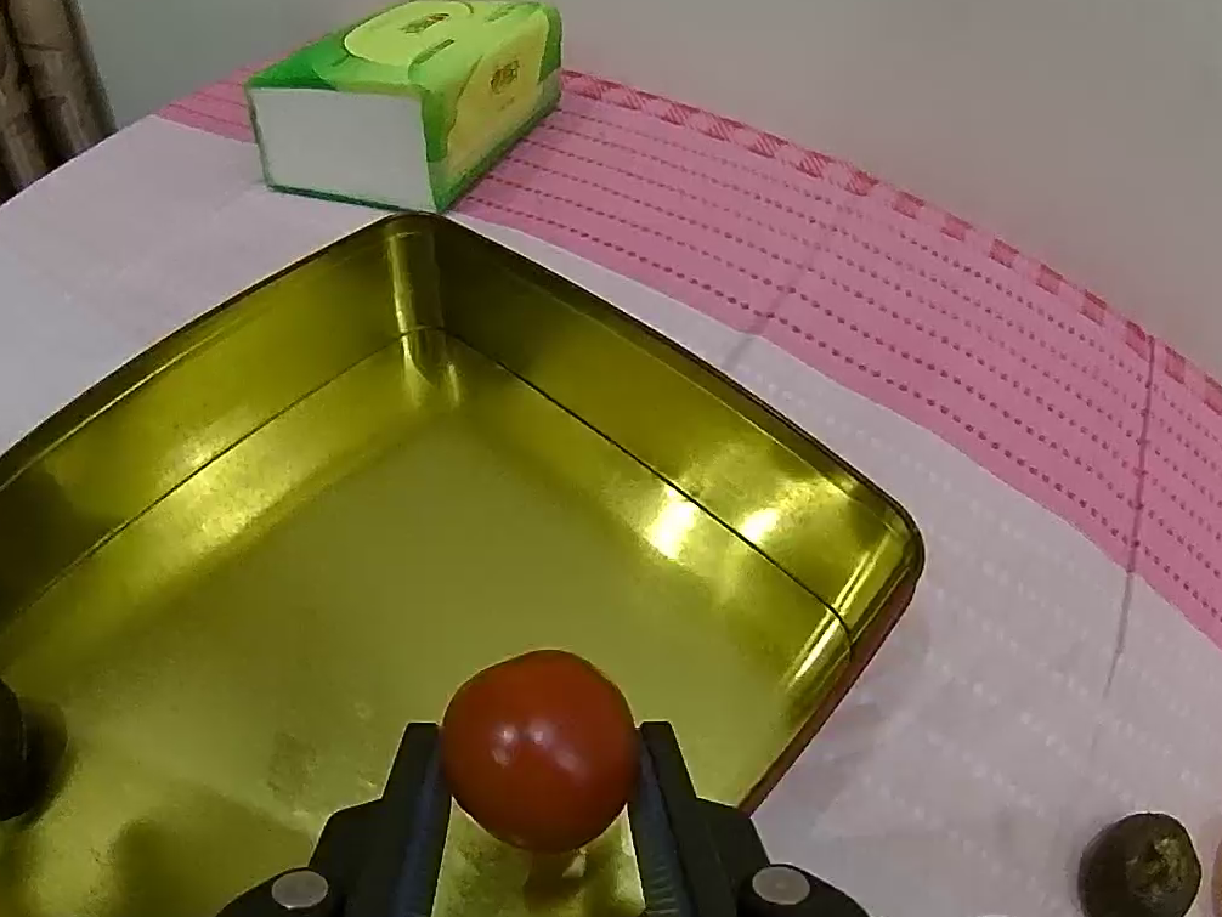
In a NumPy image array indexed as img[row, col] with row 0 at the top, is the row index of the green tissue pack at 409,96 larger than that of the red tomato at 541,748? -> no
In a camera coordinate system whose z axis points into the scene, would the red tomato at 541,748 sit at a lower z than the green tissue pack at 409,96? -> yes
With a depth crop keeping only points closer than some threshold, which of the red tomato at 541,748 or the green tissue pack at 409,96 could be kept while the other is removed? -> the red tomato
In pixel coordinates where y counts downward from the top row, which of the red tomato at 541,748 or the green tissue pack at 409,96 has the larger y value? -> the red tomato
